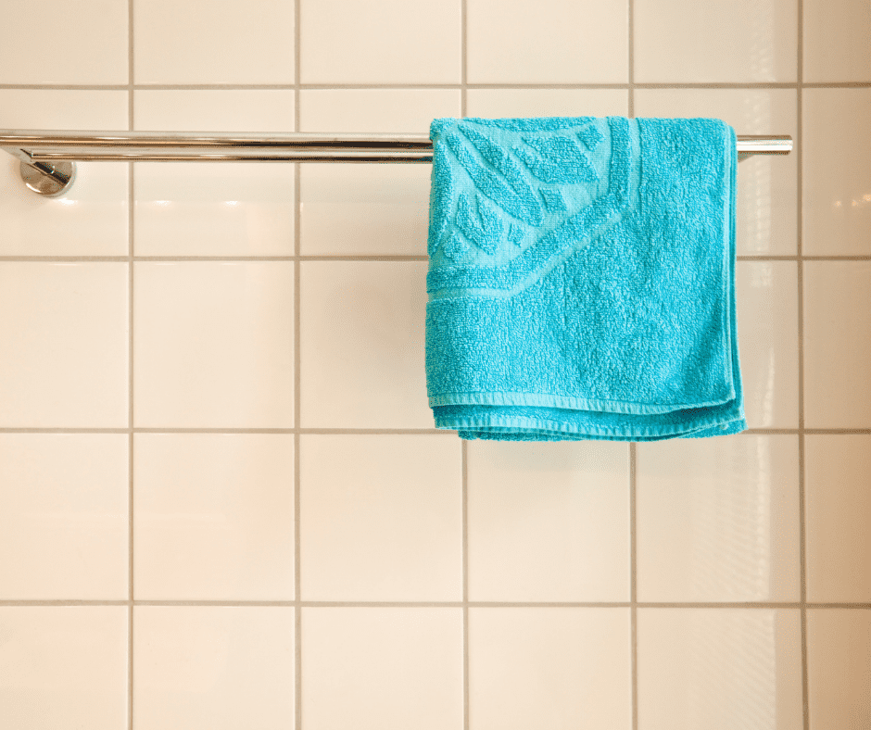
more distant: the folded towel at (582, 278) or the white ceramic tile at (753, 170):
the white ceramic tile
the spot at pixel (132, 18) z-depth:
81.7 cm
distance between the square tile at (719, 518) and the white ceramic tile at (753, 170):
32.3 cm
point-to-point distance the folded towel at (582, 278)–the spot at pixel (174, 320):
37.8 cm
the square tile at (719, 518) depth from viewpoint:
81.8 cm
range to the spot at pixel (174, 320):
82.0 cm
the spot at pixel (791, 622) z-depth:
81.6 cm
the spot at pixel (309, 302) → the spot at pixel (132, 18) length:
30.9 cm
